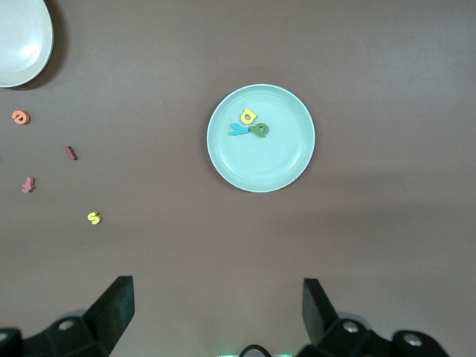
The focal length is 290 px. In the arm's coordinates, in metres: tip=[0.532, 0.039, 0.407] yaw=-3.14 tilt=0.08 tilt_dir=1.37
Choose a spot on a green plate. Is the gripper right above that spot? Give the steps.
Green plate: pixel (256, 163)
Spot straight below the gripper: (235, 169)
Error right in the image ~ 0.041 m
Error up in the image ~ 0.011 m
Image right, in the arm's axes = (cos(yaw), sin(yaw)) = (cos(-3.14), sin(-3.14)) = (-1.000, -0.002)
Image up, in the arm's axes = (-sin(yaw), cos(yaw)) = (0.002, -1.000)
Move = error right * image right + error up * image up = 0.041 * (-1.000, -0.002) + 0.011 * (0.002, -1.000) = (-0.041, -0.011) m
Goal = tip + move = (0.532, 0.039) + (-0.041, -0.011) = (0.491, 0.028) m
Distance to move = sqrt((-0.041)**2 + (-0.011)**2) = 0.042 m
Lined up (within 0.02 m)? 0.042 >= 0.02, so no
